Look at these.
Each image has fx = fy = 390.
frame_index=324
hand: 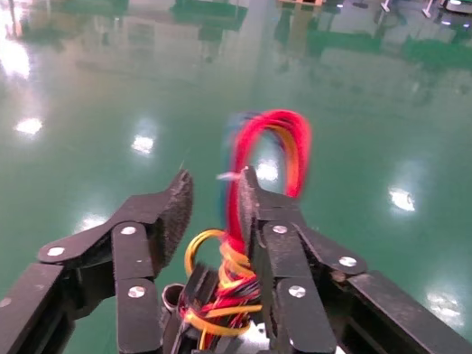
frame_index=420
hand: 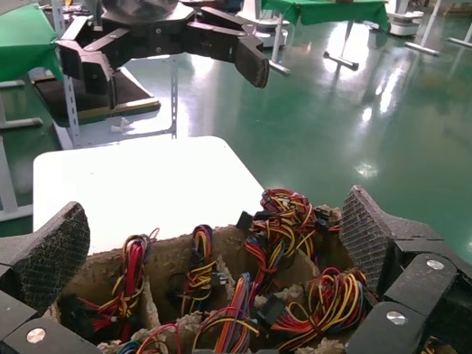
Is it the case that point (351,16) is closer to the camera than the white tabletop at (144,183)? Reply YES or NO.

NO.

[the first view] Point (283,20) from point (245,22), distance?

Roughly 1.7 feet.

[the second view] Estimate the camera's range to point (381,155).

Depth: 9.2 feet.

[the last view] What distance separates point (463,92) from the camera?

13.2 feet.

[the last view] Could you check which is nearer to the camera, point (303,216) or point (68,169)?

I'd say point (303,216).

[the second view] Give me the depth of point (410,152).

Roughly 9.4 feet from the viewpoint.

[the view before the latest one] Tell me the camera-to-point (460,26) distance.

Point (460,26) sits about 19.5 feet away.

